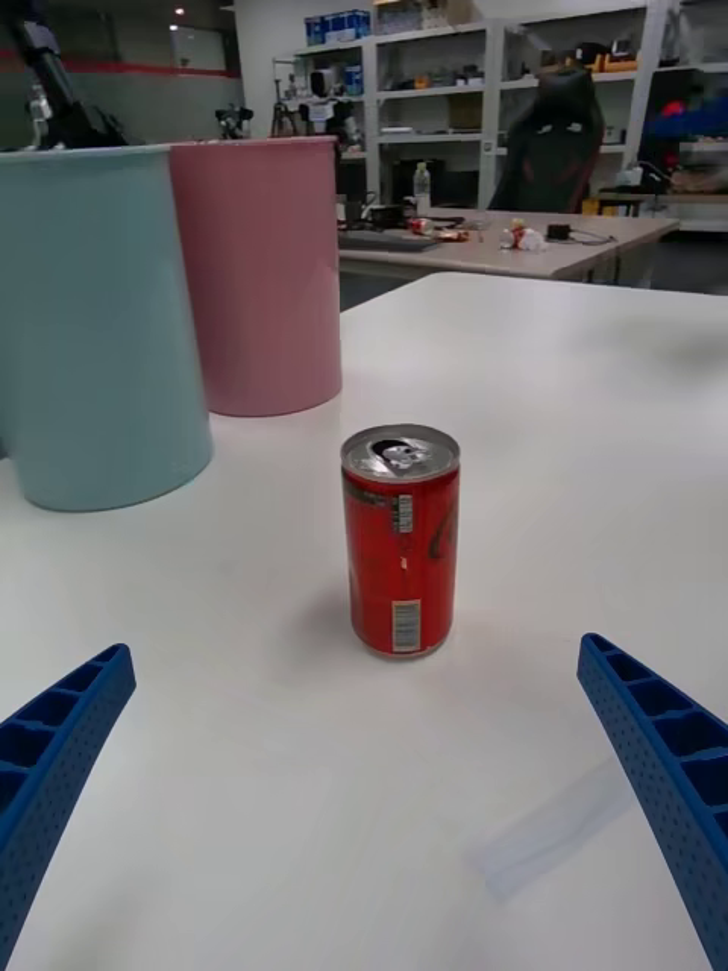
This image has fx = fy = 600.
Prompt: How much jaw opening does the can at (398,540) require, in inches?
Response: I'd say 1.9 in.

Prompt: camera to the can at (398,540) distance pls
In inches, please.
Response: I'd estimate 9.9 in.

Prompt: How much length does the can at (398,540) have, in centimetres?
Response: I'd say 11.1 cm.

